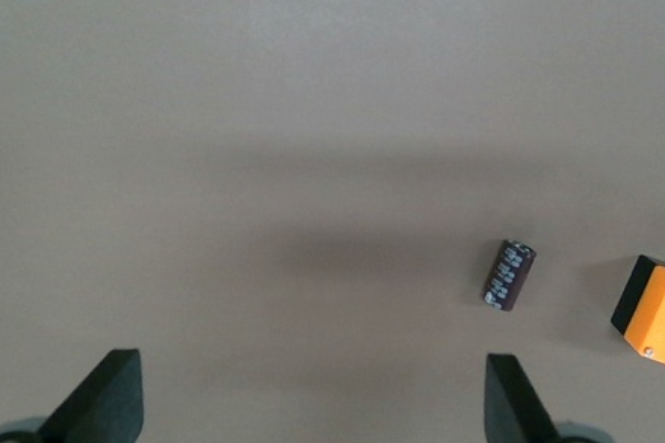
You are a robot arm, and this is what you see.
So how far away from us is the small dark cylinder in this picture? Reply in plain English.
It's about 53.9 cm away.

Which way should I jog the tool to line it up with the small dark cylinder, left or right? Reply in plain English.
Right, judging by the image.

